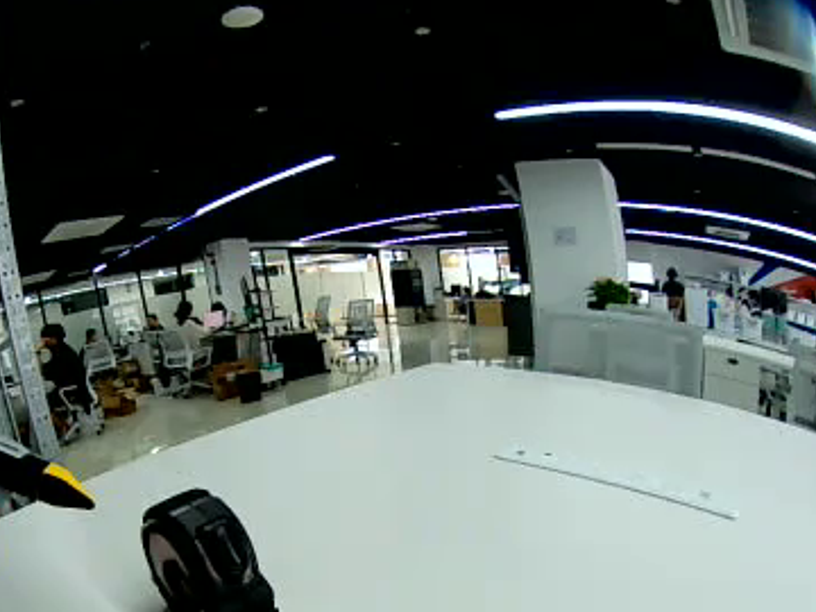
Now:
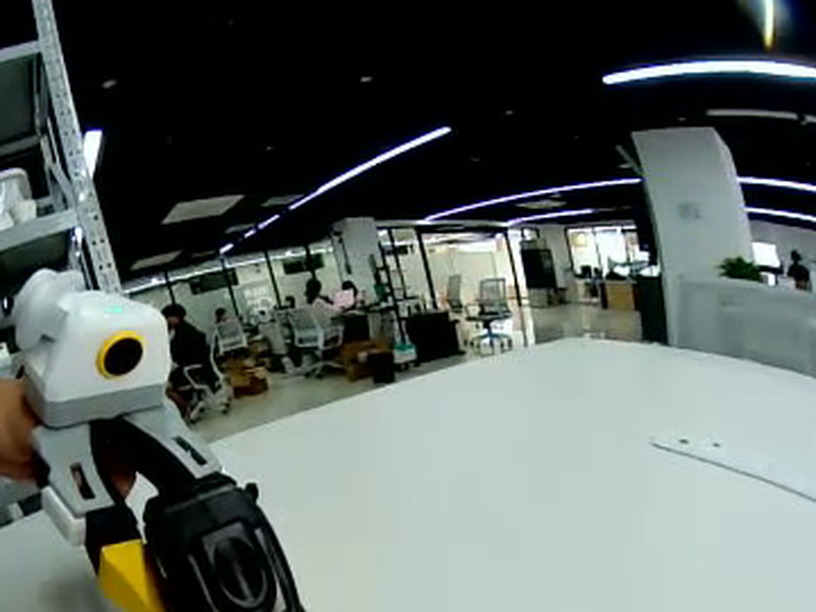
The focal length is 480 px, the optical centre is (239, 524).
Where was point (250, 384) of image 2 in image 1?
[120, 405]
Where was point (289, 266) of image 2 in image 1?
[159, 286]
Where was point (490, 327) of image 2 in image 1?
[357, 345]
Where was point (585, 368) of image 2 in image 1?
[453, 391]
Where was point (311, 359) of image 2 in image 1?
[180, 379]
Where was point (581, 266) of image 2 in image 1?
[451, 285]
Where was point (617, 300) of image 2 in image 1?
[485, 317]
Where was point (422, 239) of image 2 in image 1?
[294, 259]
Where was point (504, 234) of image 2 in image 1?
[375, 255]
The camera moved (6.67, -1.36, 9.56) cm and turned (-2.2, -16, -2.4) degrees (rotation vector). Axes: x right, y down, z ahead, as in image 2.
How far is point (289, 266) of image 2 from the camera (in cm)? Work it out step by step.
Match in image 1: (159, 286)
Lens distortion: too large to triangulate
Estimated depth ≈ 528.5 cm
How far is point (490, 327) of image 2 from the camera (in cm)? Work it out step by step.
Match in image 1: (357, 345)
Lens distortion: too large to triangulate
Estimated depth ≈ 444.3 cm
